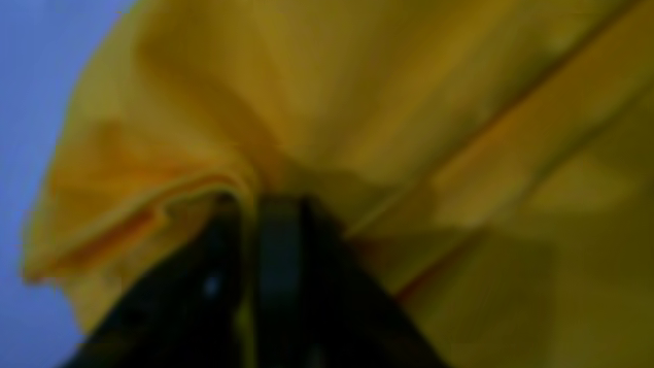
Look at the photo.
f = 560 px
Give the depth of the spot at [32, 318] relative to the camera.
Approximately 17.7 cm.
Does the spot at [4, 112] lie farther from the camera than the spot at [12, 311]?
no
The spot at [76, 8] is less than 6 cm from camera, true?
no
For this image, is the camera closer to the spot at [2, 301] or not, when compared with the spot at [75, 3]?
no
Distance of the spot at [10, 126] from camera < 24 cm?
yes
